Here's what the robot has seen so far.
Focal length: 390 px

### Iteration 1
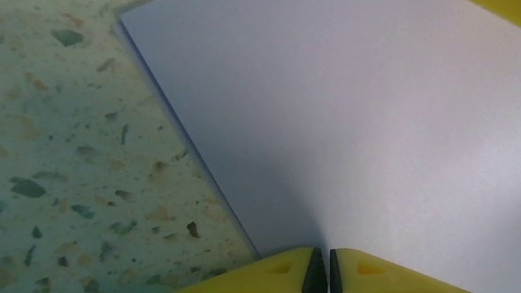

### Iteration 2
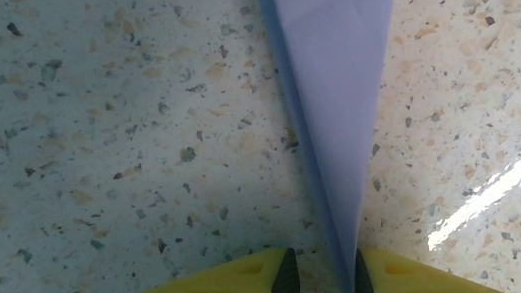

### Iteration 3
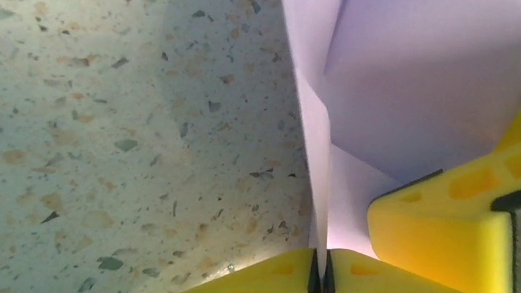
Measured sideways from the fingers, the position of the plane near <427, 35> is 0.028m right.
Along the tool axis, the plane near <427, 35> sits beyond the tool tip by 0.039m.
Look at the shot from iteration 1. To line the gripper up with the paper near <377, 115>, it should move 0.013m right and 0.032m up.
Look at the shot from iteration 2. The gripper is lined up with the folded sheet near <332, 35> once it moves 0.002m right and 0.050m up.
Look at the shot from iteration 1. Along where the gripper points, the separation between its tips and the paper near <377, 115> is 0.018m.
